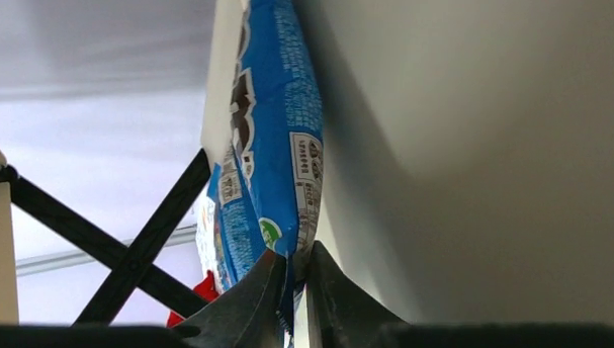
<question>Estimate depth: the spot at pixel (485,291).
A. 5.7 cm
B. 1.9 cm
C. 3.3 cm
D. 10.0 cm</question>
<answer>D</answer>
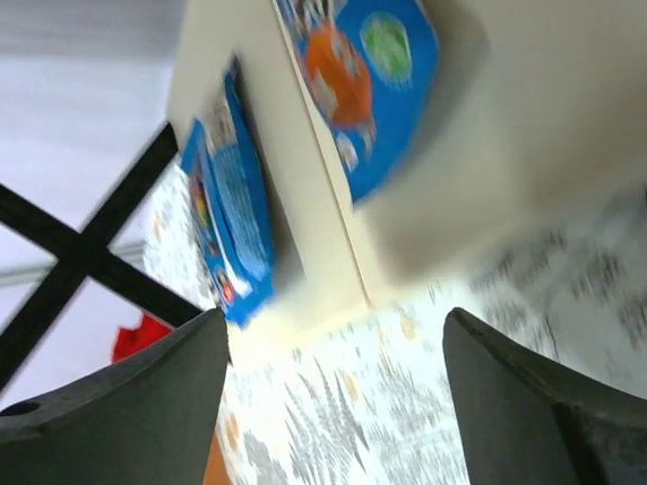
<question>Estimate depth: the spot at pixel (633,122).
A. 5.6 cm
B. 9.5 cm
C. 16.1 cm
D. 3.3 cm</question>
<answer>B</answer>
